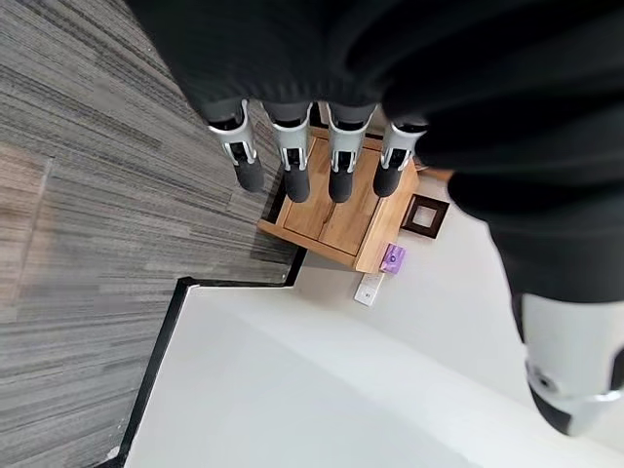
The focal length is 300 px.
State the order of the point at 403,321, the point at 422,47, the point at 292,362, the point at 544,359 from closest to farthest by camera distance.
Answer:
the point at 422,47 → the point at 544,359 → the point at 292,362 → the point at 403,321

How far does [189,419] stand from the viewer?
2.602ft

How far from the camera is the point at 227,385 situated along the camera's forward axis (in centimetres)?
76.1

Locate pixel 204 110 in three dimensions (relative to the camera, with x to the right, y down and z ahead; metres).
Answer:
(-0.035, -0.043, 0.094)

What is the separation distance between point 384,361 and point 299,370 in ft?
0.840

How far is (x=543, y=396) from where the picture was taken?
0.338 feet

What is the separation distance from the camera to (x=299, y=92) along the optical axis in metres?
0.075

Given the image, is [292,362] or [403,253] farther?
[403,253]

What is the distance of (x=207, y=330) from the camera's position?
804 mm

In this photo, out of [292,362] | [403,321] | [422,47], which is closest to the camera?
[422,47]

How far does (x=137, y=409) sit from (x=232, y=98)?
3.305 ft

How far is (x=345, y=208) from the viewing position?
2.772 ft

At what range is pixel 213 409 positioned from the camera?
2.522 feet

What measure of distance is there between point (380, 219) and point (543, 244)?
0.771 m

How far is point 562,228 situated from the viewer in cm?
6.1

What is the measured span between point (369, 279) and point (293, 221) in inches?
13.66

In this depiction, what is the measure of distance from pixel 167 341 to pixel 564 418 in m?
0.906

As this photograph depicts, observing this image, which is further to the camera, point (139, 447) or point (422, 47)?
point (139, 447)

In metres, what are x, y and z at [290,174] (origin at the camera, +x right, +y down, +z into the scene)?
(-0.015, -0.042, 0.164)

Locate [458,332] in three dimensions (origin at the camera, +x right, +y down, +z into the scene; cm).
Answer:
(42.9, 24.7, 93.2)

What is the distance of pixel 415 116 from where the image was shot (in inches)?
2.51

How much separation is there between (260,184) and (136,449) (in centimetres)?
101.7

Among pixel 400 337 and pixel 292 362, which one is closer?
pixel 292 362
